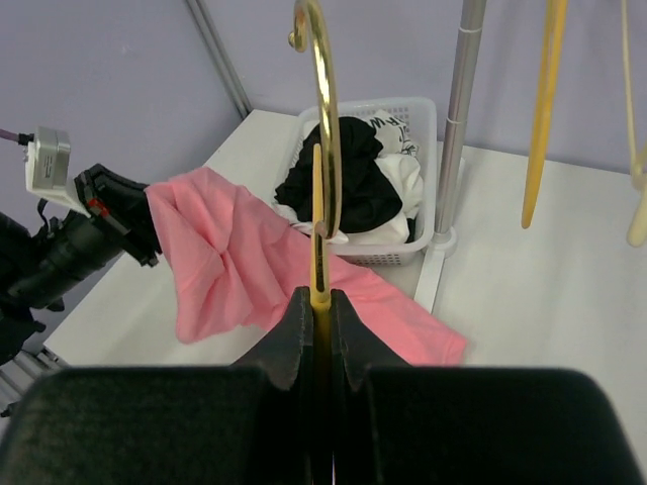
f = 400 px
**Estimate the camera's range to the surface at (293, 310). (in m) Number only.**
0.119

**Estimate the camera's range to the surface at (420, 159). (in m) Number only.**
0.671

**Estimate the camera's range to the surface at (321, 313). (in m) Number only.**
0.116

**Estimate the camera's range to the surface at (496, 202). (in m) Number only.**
0.683

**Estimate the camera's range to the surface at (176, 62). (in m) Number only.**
0.841

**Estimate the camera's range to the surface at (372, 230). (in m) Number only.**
0.583

